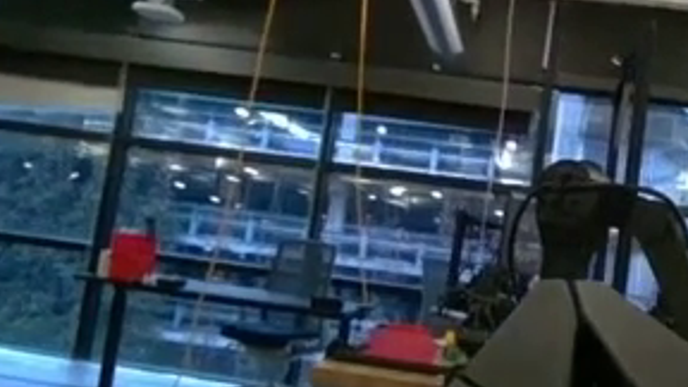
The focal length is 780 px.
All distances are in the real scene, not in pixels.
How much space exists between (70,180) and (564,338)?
553.3cm

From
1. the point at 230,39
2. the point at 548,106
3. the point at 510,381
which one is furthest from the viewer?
the point at 230,39

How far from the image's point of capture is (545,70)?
468.9 cm

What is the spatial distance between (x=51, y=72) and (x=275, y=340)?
2.35m

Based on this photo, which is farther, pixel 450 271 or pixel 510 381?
pixel 450 271

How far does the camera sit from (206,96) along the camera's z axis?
522.1 cm

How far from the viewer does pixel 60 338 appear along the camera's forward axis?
17.148ft

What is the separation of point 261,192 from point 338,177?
0.49 m

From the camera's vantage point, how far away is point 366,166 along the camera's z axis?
492.8cm

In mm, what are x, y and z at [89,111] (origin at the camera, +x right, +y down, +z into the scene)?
(-1573, -529, 5375)

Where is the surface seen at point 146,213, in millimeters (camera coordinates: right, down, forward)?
(-1188, 126, 5211)

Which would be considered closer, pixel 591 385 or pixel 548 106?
pixel 591 385

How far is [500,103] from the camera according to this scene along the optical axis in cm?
476.9

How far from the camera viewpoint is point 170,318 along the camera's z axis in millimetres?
4997

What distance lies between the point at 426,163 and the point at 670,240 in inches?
166.56

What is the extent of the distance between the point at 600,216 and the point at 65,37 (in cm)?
526.1

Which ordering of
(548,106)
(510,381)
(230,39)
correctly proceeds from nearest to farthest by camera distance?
1. (510,381)
2. (548,106)
3. (230,39)

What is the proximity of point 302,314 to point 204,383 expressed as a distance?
2.695 feet

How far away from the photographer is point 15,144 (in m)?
5.46

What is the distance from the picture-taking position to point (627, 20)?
4.63 meters

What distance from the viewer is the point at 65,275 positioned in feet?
17.29

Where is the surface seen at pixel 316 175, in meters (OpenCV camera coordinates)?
(-0.145, -0.113, 4.991)

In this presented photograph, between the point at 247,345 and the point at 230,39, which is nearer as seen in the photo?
the point at 247,345
